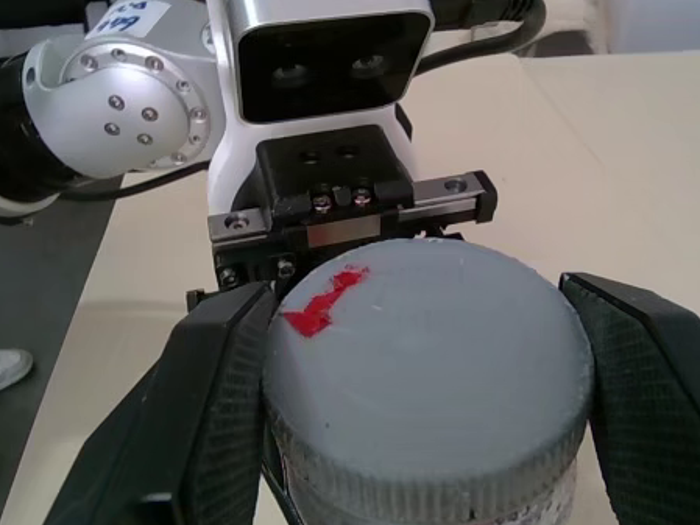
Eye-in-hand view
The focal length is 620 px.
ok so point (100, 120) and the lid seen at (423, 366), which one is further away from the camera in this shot Point (100, 120) is farther.
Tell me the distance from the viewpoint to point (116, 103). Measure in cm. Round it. The camera is 22 centimeters from point (116, 103).
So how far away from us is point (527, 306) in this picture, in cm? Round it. 9 centimeters from the camera.
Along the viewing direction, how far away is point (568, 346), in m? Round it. Roughly 0.09 meters from the viewpoint.
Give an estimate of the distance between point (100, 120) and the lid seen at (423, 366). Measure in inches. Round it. 7 inches
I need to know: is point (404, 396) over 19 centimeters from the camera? No.
